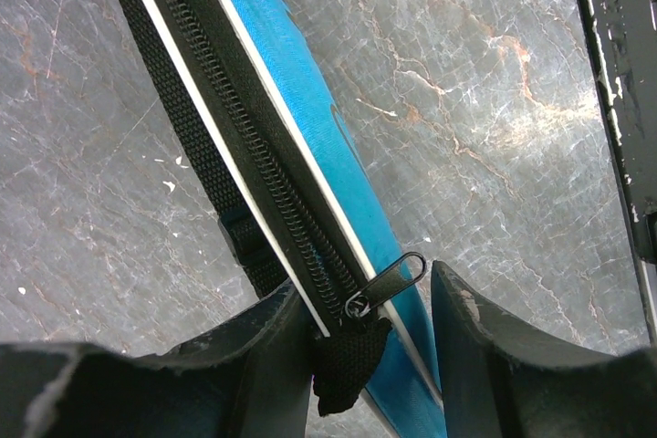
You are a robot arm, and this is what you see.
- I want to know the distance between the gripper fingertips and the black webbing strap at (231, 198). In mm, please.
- 57 millimeters
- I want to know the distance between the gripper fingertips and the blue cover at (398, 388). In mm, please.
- 43 millimeters
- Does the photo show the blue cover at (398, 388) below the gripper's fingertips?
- yes
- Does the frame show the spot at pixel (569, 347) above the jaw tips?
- no
